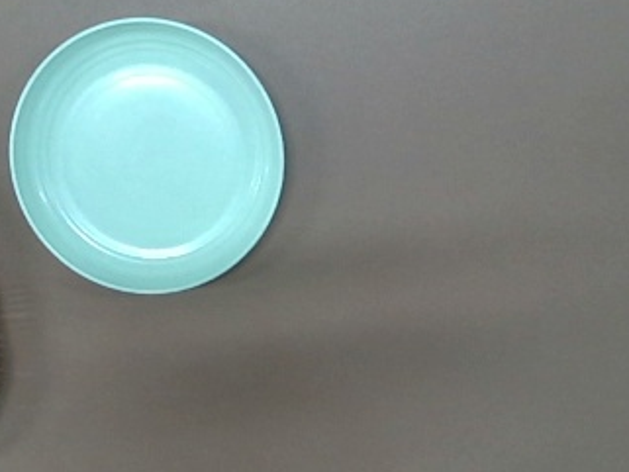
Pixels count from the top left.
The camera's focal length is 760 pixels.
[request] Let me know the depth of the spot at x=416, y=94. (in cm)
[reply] About 55.6 cm
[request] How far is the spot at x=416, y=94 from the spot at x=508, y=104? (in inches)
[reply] About 2.6 in
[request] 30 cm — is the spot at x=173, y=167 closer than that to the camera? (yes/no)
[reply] No
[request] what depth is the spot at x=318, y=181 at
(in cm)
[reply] About 56.6 cm
